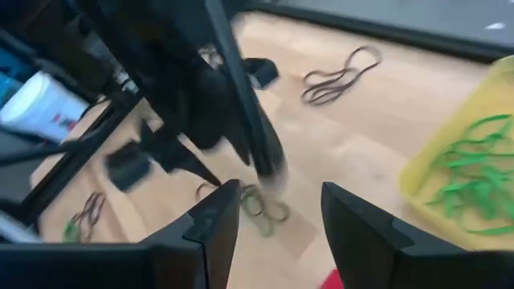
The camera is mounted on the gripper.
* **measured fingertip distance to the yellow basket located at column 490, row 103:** 13 inches.
